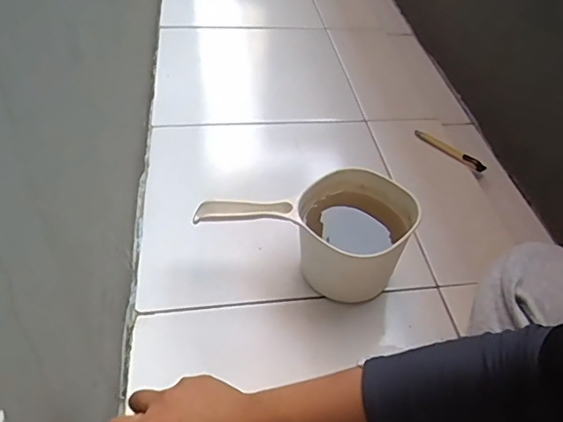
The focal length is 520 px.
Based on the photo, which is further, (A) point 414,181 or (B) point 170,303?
(A) point 414,181

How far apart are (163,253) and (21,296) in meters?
0.419

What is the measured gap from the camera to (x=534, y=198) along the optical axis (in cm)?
85.8

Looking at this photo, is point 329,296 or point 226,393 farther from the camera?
point 329,296

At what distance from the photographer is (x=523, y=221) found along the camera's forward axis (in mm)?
827

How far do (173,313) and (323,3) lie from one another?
0.959m

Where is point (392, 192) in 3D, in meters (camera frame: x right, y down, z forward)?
(0.148, -0.024, 0.678)

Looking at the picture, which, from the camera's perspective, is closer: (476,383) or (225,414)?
(476,383)

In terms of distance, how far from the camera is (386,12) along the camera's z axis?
1345 millimetres

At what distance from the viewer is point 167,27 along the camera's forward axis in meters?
1.223

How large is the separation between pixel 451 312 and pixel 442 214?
8.23 inches

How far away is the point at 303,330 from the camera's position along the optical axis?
26.53 inches

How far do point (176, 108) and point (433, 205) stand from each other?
81.3 centimetres

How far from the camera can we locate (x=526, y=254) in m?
0.513

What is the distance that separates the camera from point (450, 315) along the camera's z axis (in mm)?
671

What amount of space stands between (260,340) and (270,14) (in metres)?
1.403

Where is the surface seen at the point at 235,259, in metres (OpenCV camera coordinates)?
(-0.063, 0.067, 0.729)

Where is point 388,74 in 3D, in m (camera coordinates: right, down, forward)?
(0.246, -0.313, 1.166)

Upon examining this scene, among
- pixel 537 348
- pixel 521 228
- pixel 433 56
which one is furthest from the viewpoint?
pixel 433 56

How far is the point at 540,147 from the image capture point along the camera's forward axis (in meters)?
0.770

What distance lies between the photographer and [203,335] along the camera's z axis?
25.74 inches

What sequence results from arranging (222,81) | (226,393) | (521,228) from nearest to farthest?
(226,393), (521,228), (222,81)

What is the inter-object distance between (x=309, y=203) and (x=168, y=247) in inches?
8.44
